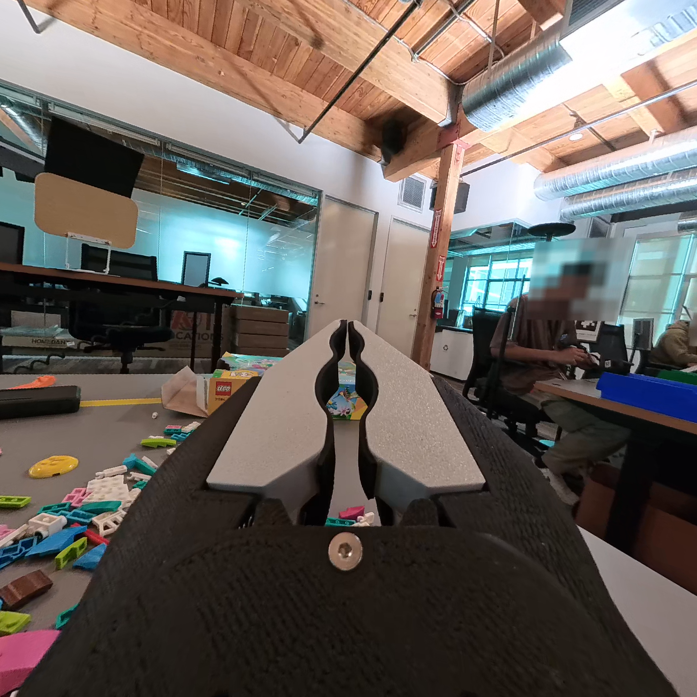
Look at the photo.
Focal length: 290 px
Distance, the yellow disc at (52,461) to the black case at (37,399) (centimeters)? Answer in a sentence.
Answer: The distance separating the yellow disc at (52,461) and the black case at (37,399) is roughly 14.5 cm.
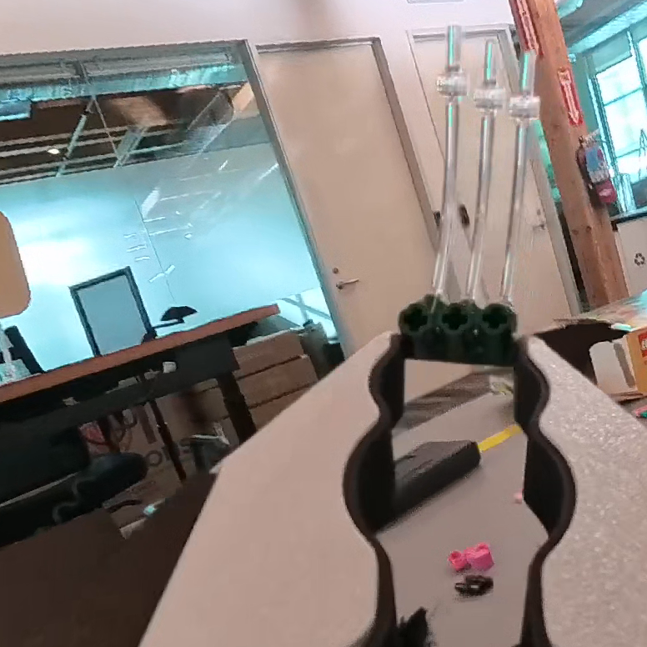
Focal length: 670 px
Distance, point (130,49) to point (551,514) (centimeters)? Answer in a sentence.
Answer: The distance separating point (130,49) and point (551,514) is roughly 439.9 cm.
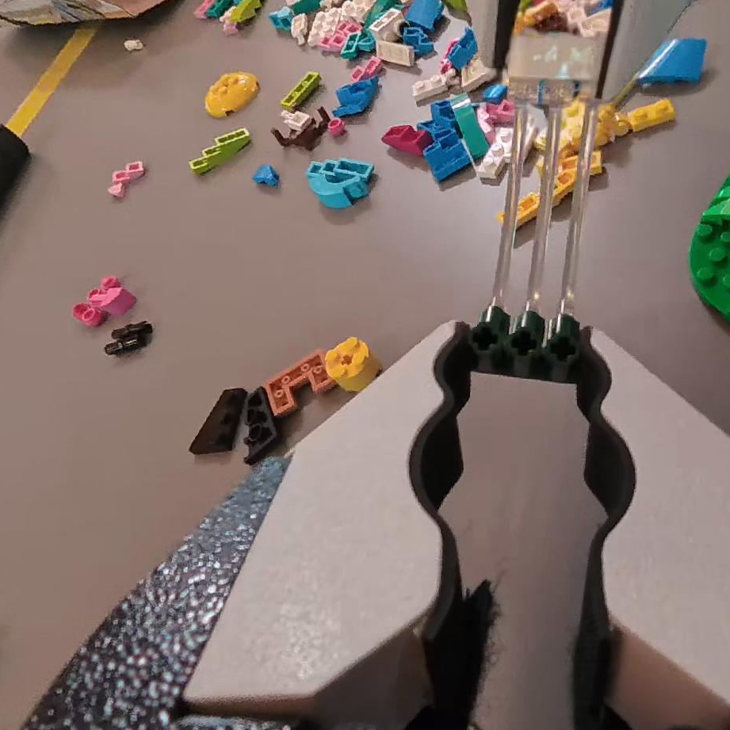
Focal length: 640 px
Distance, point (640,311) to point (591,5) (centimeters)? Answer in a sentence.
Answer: The distance separating point (640,311) and point (591,5) is roughly 16.8 cm.
